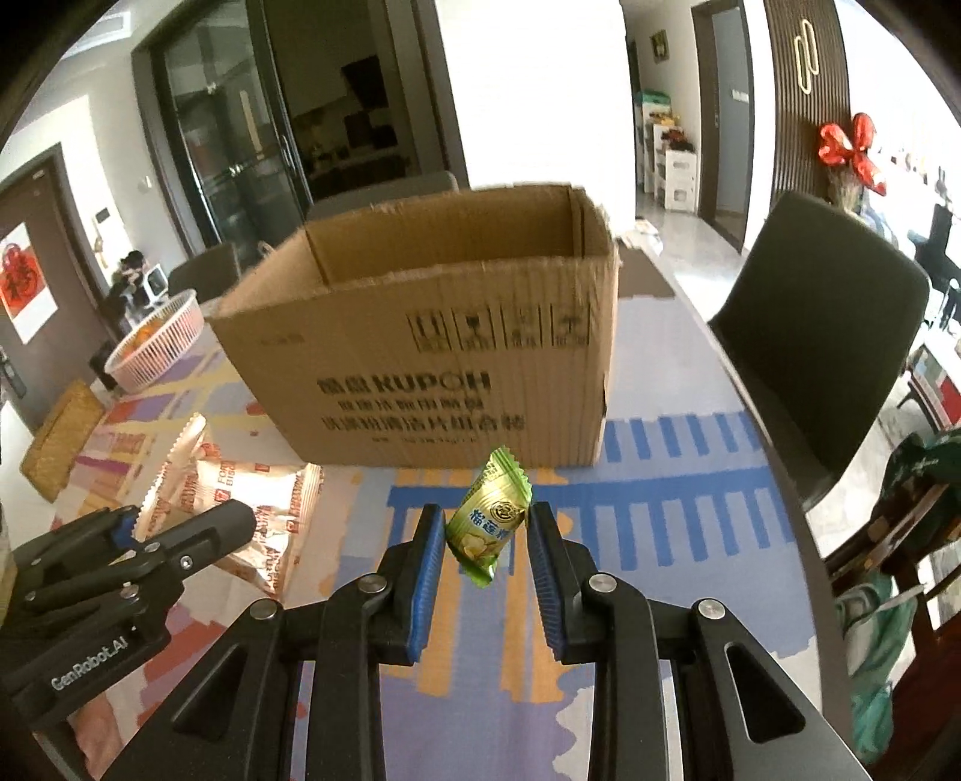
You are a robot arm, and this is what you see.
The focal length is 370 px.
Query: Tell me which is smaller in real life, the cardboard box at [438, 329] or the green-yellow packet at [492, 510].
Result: the green-yellow packet
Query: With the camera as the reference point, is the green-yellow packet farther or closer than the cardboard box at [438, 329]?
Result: closer
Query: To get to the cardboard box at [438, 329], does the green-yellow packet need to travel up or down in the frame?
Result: up
